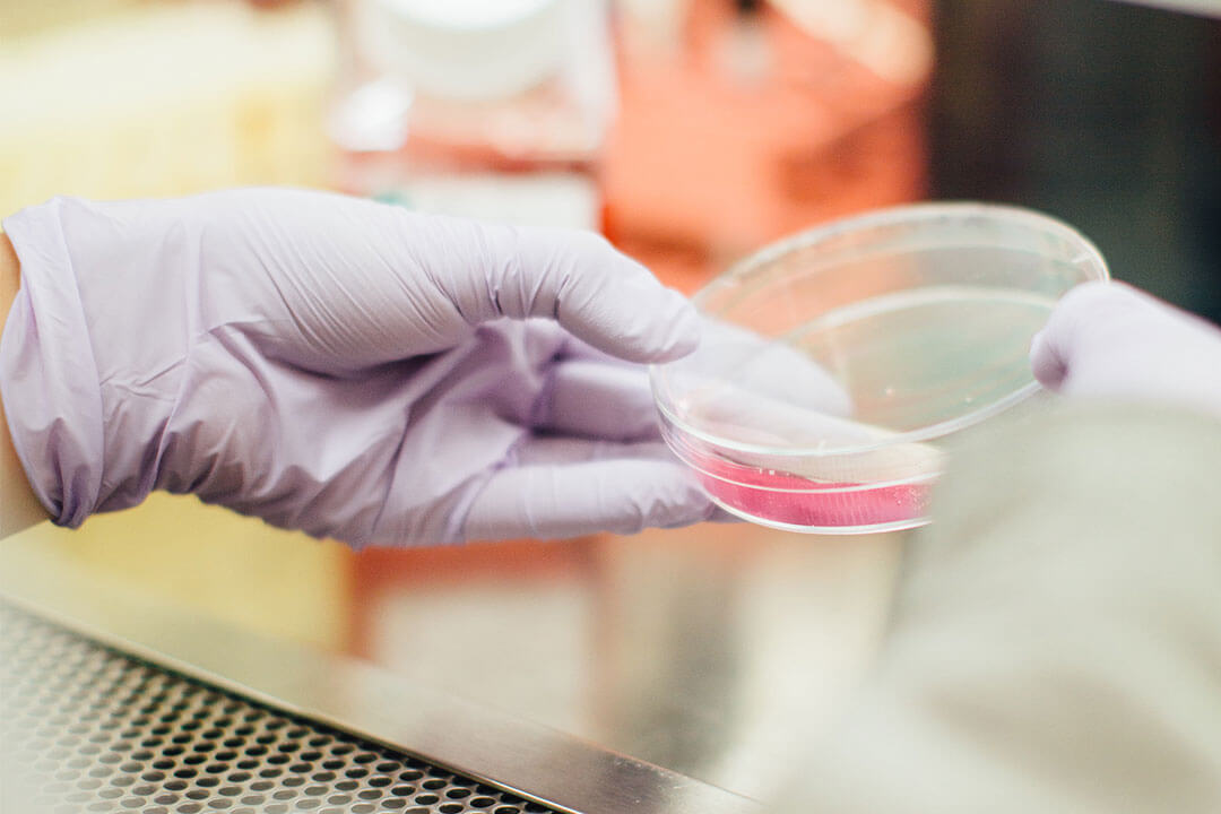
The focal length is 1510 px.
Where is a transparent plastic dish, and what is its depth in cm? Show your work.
Pixel: (865, 357)
Edge pixels: (692, 467), (1073, 230)
Apparent span = sqrt((1073 - 692)**2 + (467 - 230)**2) = 449 px
Real span ~ 9.5 cm
Distance = focal length * real span / apparent span = 1510 * 9.5 / 449 = 31.9 cm
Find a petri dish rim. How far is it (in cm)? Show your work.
Pixel: (872, 224)
Edge pixels: (659, 410), (1070, 227)
Apparent span = sqrt((1070 - 659)**2 + (410 - 227)**2) = 450 px
Real span ~ 9.8 cm
Distance = focal length * real span / apparent span = 1510 * 9.8 / 450 = 32.9 cm
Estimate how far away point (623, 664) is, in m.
0.340
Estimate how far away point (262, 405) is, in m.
0.280
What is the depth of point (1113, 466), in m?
0.196
